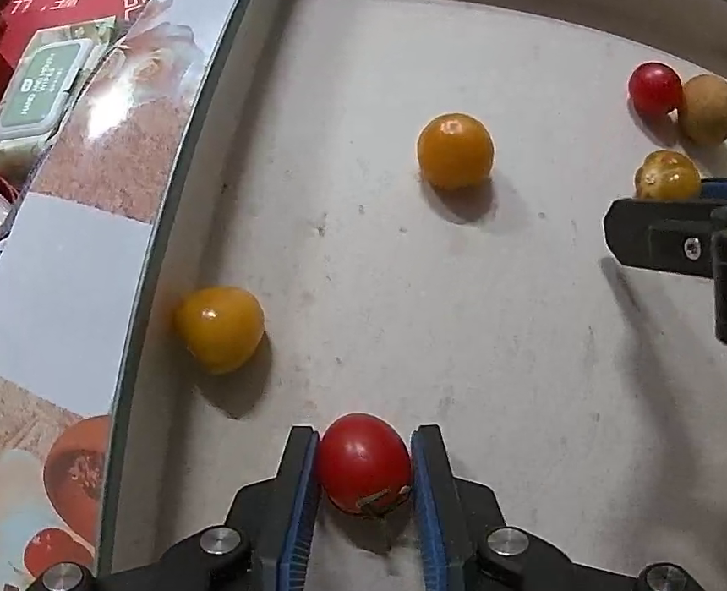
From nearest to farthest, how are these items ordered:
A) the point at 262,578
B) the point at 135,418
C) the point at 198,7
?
the point at 262,578, the point at 135,418, the point at 198,7

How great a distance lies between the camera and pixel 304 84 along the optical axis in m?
0.16

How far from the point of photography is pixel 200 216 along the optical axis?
135mm

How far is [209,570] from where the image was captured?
0.223 ft

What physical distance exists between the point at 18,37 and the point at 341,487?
58.8 cm

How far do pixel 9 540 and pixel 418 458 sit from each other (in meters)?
0.13

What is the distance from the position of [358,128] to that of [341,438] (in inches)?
3.79

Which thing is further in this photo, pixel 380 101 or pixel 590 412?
pixel 380 101

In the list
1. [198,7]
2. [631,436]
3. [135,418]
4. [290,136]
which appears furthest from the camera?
[198,7]

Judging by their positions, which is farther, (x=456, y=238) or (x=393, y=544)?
(x=456, y=238)

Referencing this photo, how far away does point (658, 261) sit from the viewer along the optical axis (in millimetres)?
112

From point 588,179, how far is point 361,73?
83mm

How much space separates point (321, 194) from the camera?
0.15 metres

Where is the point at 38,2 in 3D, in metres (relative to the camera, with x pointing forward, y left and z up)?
(0.443, 0.372, 0.337)

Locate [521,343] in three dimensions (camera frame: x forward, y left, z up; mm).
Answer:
(138, -43, -13)

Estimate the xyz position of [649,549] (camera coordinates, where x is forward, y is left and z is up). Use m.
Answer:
(0.121, -0.083, -0.073)

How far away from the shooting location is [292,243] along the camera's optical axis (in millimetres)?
146

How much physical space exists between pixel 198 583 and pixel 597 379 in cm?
11.6

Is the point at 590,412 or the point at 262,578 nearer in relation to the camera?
the point at 262,578

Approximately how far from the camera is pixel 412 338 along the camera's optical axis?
0.14 metres

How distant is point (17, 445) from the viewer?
130 mm

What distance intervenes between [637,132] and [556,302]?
0.08 metres

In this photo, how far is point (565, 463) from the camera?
0.421ft
